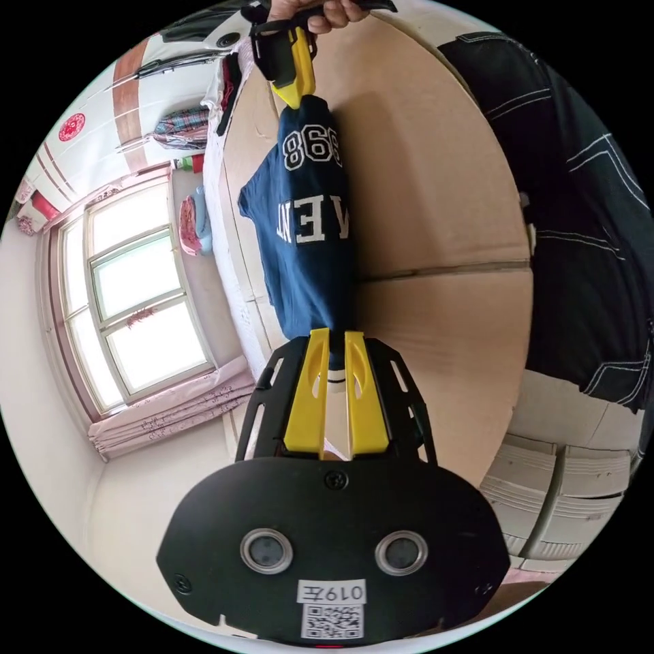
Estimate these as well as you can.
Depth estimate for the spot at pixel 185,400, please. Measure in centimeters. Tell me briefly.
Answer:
From where the picture was taken, the spot at pixel 185,400 is about 203.0 cm away.
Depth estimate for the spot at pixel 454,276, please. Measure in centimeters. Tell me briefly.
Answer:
From where the picture was taken, the spot at pixel 454,276 is about 12.4 cm away.
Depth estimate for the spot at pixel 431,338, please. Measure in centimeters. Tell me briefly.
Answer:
From where the picture was taken, the spot at pixel 431,338 is about 16.0 cm away.
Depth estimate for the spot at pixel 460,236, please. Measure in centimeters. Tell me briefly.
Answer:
From where the picture was taken, the spot at pixel 460,236 is about 10.7 cm away.
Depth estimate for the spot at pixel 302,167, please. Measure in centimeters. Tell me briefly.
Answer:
From where the picture was taken, the spot at pixel 302,167 is about 13.0 cm away.
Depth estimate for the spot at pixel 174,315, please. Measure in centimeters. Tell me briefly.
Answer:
From where the picture was taken, the spot at pixel 174,315 is about 214.1 cm away.
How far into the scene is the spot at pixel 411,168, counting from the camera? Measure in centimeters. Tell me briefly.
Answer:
From the lens, the spot at pixel 411,168 is about 11.1 cm away.
